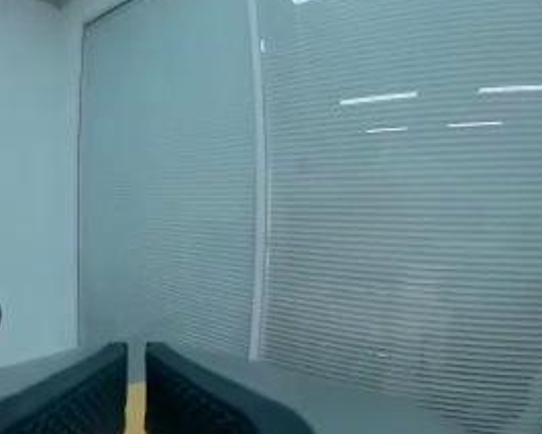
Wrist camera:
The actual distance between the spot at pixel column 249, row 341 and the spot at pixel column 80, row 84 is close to 1.65 meters.
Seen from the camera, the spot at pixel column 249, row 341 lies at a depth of 1.21 meters.
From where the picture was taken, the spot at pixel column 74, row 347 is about 1.59 meters away.
